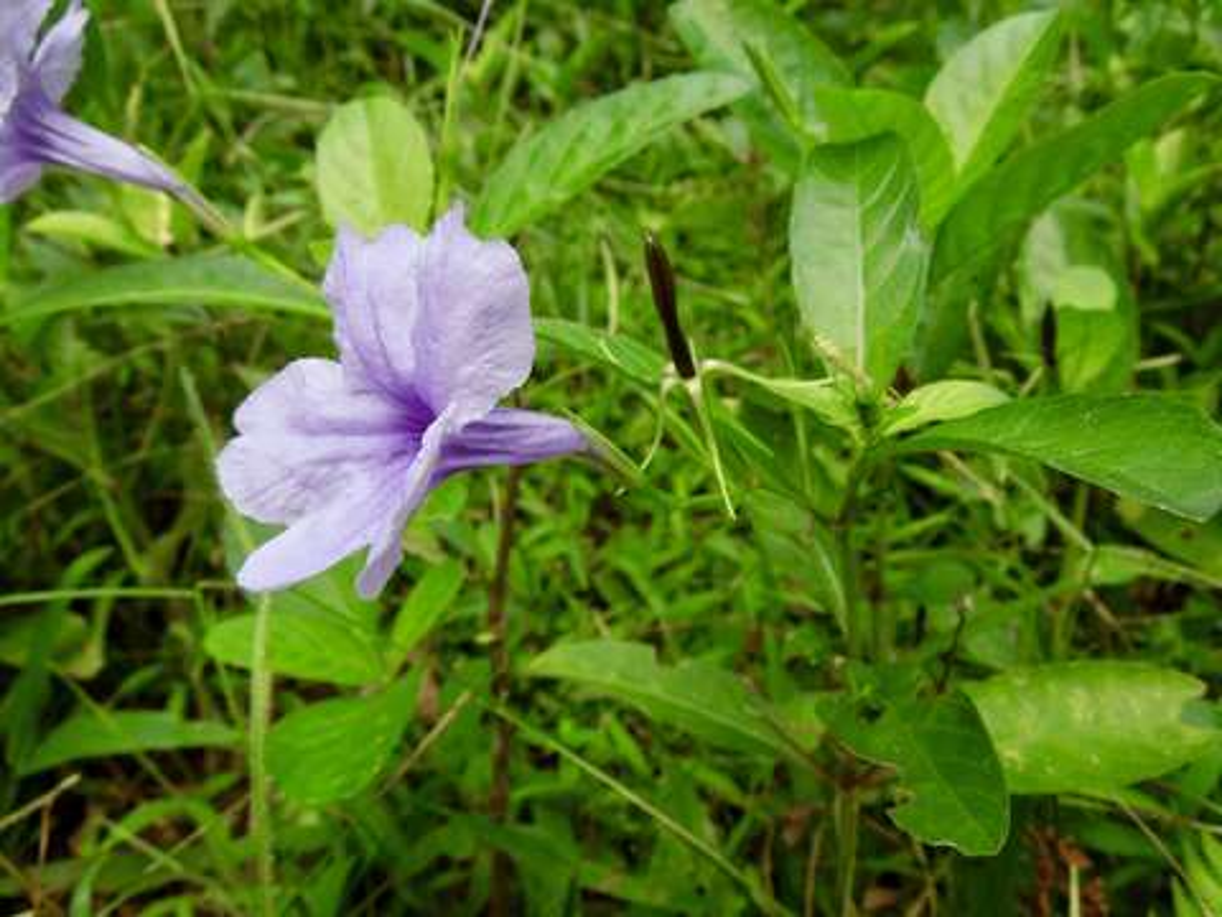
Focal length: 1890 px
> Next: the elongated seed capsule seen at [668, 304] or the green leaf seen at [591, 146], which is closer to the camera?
The elongated seed capsule
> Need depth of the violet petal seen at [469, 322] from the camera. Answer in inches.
9.3 in
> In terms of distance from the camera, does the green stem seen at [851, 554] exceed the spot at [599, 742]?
No
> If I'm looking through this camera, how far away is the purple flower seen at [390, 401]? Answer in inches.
10.2 in
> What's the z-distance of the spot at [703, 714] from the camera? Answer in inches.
12.2 in
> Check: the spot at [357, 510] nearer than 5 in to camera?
No
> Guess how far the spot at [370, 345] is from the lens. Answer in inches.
9.8 in
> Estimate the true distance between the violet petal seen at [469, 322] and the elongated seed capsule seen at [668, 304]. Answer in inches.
1.0 in
